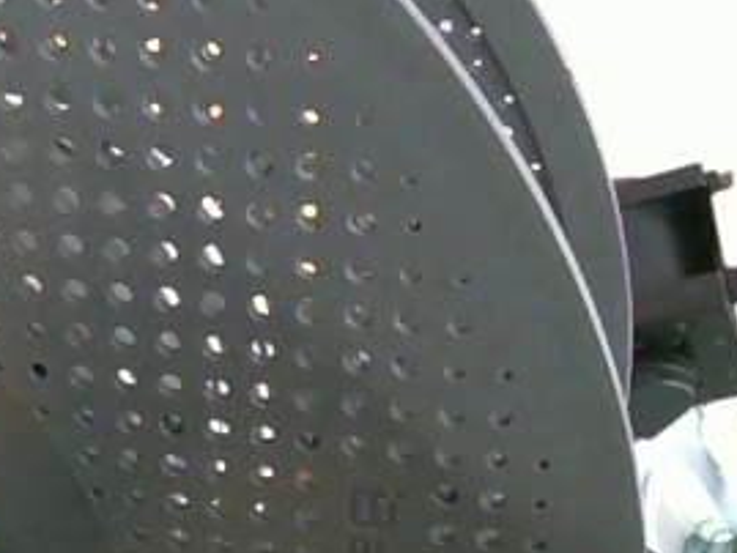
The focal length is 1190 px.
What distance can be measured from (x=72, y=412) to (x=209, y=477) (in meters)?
0.015

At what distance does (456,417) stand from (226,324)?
23 mm

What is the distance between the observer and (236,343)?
10.9cm

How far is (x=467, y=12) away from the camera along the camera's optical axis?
0.379 ft

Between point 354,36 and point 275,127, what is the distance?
0.033 feet

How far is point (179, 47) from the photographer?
0.101 meters

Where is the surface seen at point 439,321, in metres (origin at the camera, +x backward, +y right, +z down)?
(-0.107, 0.006, 0.004)

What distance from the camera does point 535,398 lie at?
0.109 meters

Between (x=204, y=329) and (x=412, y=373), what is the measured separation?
0.020 meters

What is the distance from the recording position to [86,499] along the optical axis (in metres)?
0.116

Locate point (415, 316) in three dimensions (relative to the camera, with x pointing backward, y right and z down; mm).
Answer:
(-108, 4, 4)

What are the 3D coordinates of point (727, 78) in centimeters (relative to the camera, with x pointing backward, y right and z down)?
(-74.7, 21.8, -11.9)

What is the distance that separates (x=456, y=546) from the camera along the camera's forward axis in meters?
0.115

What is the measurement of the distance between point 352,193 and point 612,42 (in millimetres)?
674

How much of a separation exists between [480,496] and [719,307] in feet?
1.039

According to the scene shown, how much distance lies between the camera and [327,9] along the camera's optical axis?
9.9 cm

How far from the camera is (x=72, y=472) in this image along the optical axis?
0.115m

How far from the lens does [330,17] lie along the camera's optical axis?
9.9 cm
